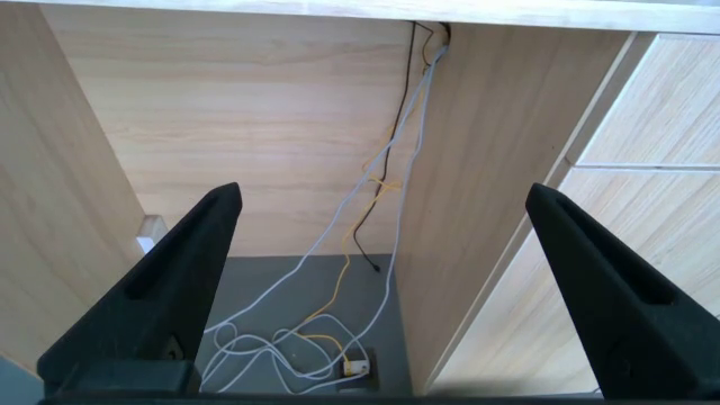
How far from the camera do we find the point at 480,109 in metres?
0.544

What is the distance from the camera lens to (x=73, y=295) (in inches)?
28.74

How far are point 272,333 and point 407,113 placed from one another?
66.2cm

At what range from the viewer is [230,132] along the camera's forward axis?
835mm

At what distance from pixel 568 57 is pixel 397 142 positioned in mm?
522

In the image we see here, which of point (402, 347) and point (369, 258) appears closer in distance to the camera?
point (402, 347)

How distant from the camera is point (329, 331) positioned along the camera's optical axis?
102.2 centimetres

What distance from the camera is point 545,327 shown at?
1.946 ft

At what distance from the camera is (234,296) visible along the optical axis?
3.505 ft

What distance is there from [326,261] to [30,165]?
71.8cm

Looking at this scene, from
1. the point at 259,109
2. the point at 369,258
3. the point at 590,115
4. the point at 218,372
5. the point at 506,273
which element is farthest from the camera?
the point at 369,258

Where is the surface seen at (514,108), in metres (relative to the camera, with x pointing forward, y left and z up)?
(0.455, -0.187, 0.131)

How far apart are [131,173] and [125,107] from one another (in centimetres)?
18.6

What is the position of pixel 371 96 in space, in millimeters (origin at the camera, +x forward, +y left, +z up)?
(788, -25, 252)

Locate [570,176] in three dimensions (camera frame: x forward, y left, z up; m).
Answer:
(0.362, -0.203, 0.039)

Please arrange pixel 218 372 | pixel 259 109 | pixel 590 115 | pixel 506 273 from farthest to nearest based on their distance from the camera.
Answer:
pixel 218 372 → pixel 259 109 → pixel 506 273 → pixel 590 115

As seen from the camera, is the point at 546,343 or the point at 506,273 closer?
the point at 506,273

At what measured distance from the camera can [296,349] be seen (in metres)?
0.993

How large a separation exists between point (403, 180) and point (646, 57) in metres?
0.688

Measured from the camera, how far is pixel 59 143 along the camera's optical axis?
687 millimetres

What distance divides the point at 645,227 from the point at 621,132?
0.156 meters

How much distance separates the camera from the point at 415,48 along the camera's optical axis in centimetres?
71.0
